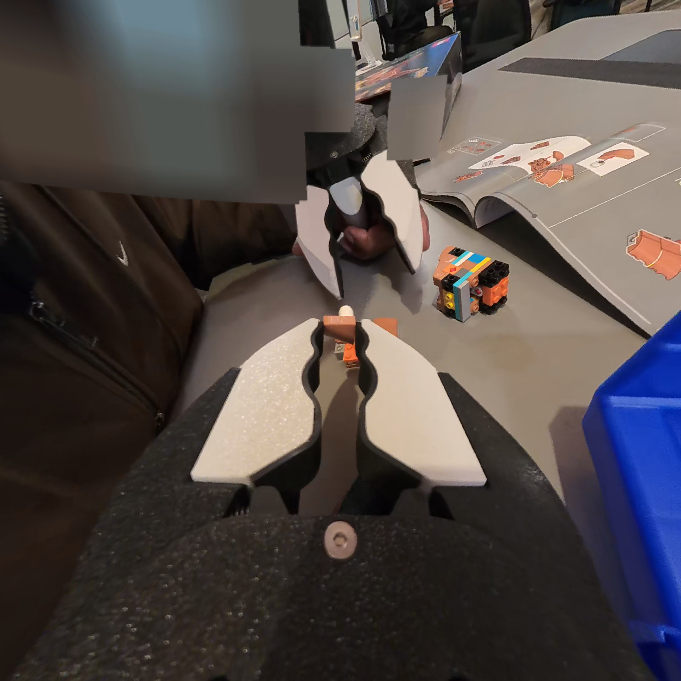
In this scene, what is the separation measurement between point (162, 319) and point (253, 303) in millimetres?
91

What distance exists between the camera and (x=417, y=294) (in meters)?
0.238

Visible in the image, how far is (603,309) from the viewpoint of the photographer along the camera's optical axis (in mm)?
174

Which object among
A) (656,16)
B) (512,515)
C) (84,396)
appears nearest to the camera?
(512,515)

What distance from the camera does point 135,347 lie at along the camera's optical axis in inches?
9.25

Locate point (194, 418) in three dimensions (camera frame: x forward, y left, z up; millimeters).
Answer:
(77, 39, -21)

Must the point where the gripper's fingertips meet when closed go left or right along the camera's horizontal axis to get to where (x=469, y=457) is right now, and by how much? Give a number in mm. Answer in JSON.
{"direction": "right", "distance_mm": 31}

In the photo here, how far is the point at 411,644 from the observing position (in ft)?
0.129

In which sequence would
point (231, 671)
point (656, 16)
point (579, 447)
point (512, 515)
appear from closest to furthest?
point (231, 671) < point (512, 515) < point (579, 447) < point (656, 16)

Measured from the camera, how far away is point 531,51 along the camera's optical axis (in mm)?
533

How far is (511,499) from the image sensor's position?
0.198 feet

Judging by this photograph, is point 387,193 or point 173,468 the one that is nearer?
point 173,468

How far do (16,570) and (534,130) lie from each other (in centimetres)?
57.4

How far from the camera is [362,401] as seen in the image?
7.57 inches

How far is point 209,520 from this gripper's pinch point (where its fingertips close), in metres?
0.102

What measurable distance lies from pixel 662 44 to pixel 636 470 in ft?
1.962

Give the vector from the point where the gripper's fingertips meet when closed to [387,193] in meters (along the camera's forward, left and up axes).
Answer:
(0.048, -0.032, 0.091)

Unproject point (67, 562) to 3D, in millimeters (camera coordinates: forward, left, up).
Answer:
(165, 158, -129)

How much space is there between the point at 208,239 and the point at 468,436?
1.198 feet

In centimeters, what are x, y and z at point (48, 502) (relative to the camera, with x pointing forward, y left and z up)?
(16.0, 16.3, -9.0)

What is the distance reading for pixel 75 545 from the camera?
0.170 m

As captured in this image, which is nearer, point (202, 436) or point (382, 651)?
point (382, 651)

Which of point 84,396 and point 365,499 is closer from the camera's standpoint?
point 365,499

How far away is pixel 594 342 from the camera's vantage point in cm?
16.4

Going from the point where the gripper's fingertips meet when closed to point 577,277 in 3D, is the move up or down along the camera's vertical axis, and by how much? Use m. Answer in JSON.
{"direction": "up", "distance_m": 0.035}

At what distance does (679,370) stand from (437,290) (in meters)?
0.160

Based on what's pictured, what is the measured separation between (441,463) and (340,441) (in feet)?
0.398
